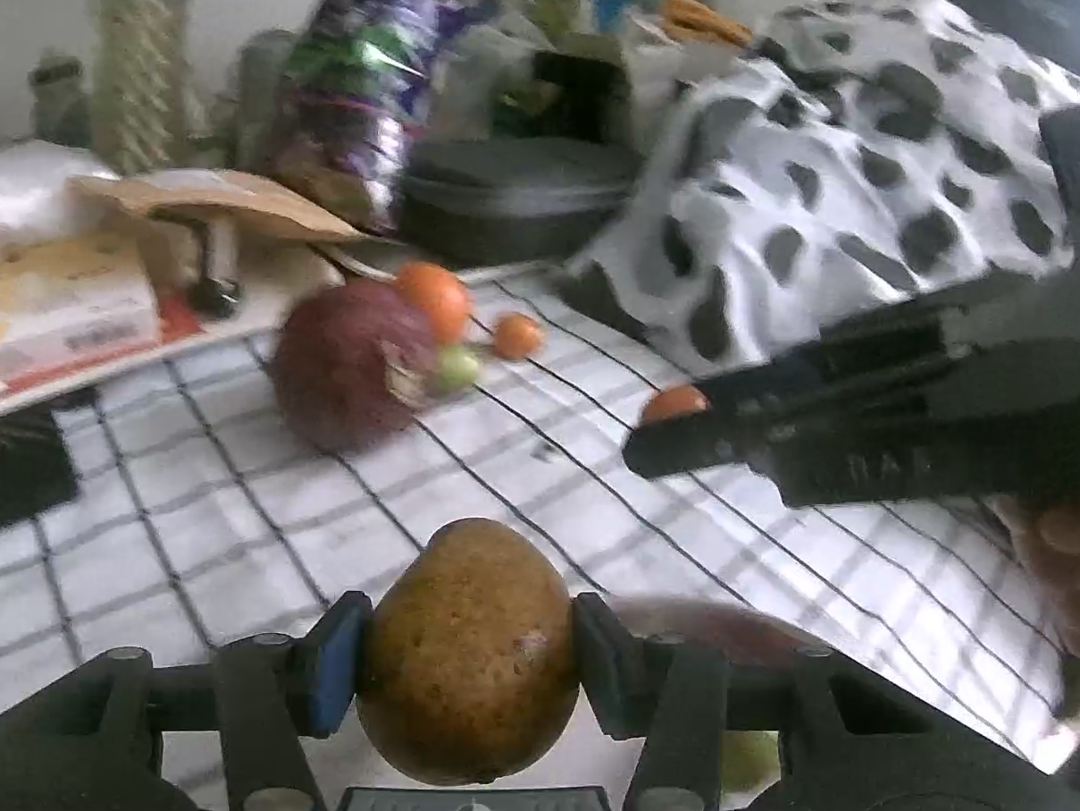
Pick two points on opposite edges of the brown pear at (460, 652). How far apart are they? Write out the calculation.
True span ≈ 4.1 cm
Endpoints: (363, 652), (574, 652)
Span in pixels = 574 − 363 = 211 px
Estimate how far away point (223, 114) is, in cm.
69.8
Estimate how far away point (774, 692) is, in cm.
8.5
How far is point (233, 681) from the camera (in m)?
0.09
